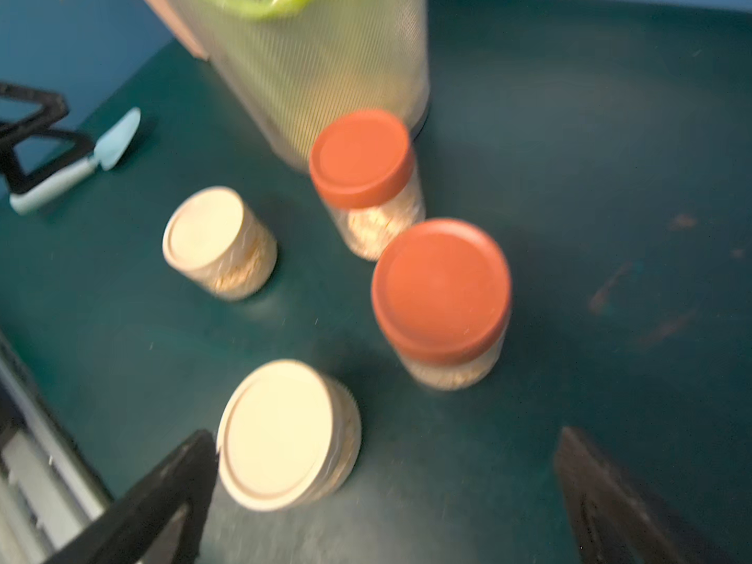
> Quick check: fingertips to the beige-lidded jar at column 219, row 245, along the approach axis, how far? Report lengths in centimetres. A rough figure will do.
22 centimetres in the pointing direction.
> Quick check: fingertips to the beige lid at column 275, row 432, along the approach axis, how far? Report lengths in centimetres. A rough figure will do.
9 centimetres in the pointing direction.
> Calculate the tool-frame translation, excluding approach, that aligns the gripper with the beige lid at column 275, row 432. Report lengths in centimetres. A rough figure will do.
Aligning the claw with the beige lid at column 275, row 432 in the end effector's frame takes 7 centimetres to the left and 11 centimetres down.
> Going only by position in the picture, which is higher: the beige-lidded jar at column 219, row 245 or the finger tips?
The beige-lidded jar at column 219, row 245 is higher in the picture.
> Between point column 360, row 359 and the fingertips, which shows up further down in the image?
The fingertips are further down in the image.
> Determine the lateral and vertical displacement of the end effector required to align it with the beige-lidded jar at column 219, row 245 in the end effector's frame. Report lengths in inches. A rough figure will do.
Move 6 inches to the left and 2 inches down.
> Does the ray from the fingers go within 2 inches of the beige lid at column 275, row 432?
no
